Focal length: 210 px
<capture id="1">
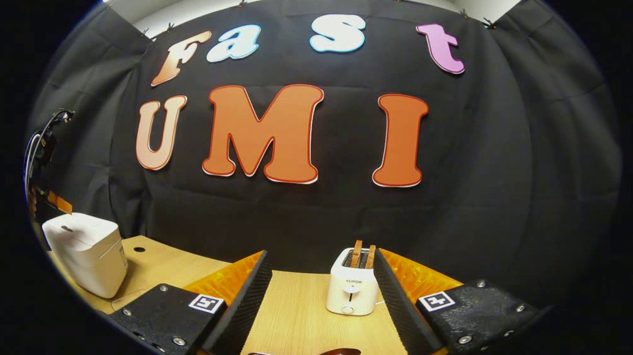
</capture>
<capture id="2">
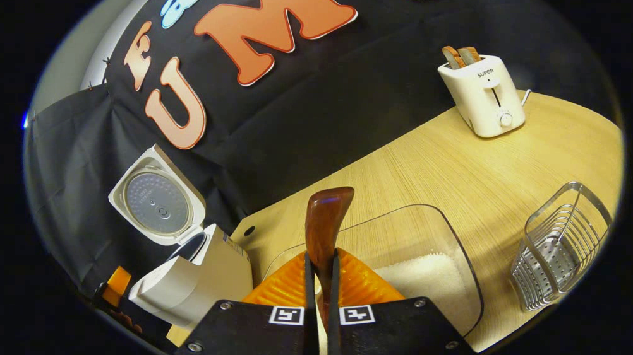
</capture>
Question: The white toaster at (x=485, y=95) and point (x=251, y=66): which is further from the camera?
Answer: point (x=251, y=66)

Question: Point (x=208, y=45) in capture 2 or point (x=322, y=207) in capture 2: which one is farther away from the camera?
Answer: point (x=208, y=45) in capture 2

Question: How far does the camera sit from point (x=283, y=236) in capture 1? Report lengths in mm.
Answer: 718 mm

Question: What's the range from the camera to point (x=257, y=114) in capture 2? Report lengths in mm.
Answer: 637 mm

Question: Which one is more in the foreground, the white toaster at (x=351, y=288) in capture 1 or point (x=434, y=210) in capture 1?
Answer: the white toaster at (x=351, y=288) in capture 1

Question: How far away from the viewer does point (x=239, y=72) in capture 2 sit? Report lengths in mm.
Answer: 541 mm

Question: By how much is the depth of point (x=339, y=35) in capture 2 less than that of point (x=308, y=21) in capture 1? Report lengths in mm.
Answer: 186 mm

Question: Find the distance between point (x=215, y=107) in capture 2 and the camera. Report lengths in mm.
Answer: 626 mm

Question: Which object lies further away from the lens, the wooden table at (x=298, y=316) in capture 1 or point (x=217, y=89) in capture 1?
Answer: point (x=217, y=89) in capture 1

